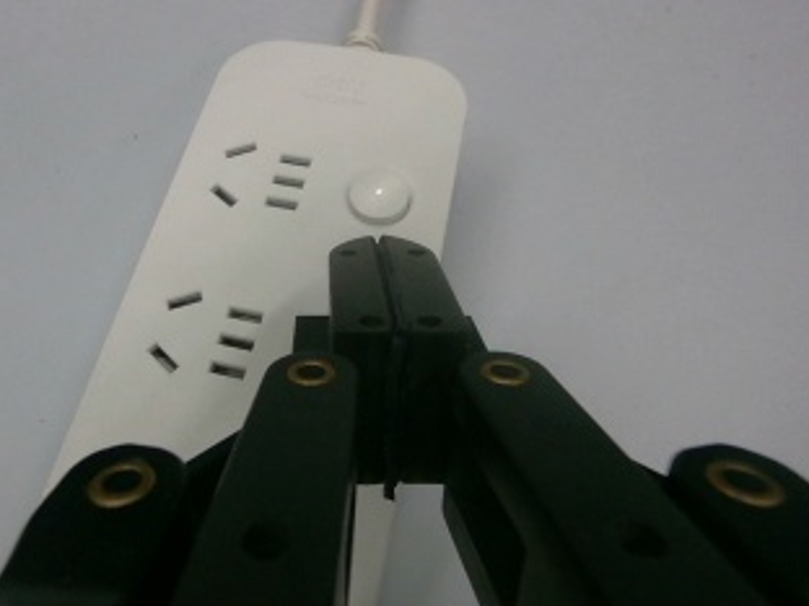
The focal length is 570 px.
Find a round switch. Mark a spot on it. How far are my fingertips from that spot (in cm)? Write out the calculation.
Where the fingertips would meet: at (362, 286), depth ≈ 10.8 cm
Round switch: at (379, 198), depth ≈ 13.6 cm
Forward = object depth - fingertip depth = 13.6 - 10.8 = 2.8 cm
Right of the fingertips ≈ 0.6 cm
Down from the fingertips ≈ -2.3 cm
Straight-line distance = √(forward² + right² + down²) = √(2.8² + 0.6² + (-2.3)²) = 3.7 cm
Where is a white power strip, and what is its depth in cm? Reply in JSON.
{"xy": [294, 247], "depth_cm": 13.3}
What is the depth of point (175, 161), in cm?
18.3
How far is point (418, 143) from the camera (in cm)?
14.4
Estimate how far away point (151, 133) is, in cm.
18.9
